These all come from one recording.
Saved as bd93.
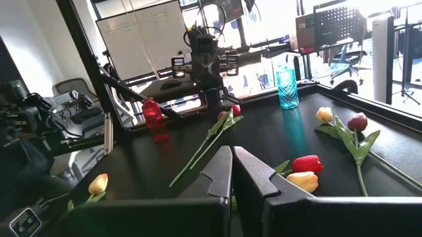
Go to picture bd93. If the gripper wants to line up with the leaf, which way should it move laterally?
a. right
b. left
a. right
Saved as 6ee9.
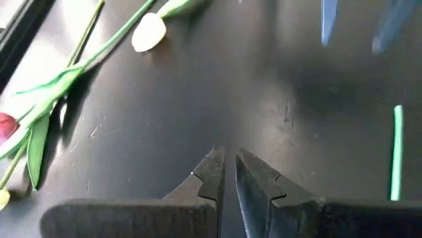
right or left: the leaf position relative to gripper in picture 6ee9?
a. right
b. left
b. left
